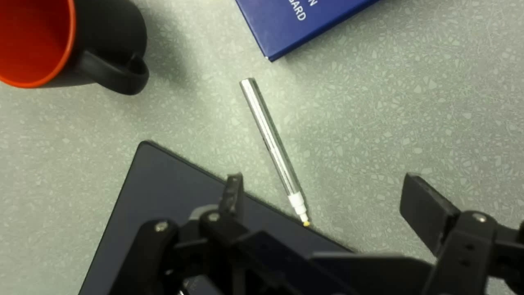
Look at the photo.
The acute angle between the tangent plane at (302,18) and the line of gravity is 89°.
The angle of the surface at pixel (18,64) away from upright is 4°.
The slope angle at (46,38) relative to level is 85°.
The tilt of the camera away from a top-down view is 18°.
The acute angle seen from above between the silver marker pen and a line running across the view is 65°.
